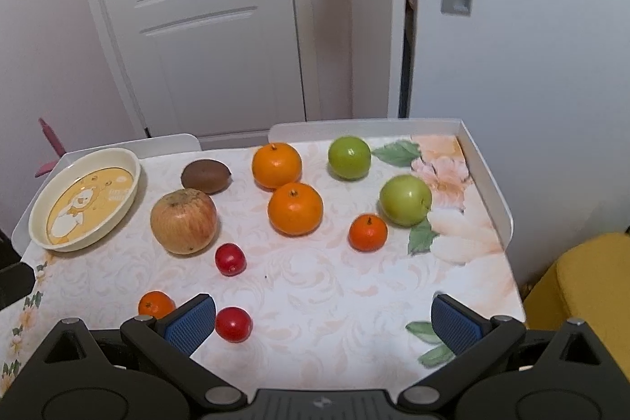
**Could you tell me the width of the small orange at pixel (294,206), in centimetres? A rough figure will do. Number only.**
6

**The brown kiwi at pixel (209,177) and the round cream bowl at pixel (124,159): distance, in centimetres? A rough figure will do. Number only.**
17

**Which is the more faraway one, the round cream bowl at pixel (124,159) or the small orange at pixel (294,206)?**
round cream bowl

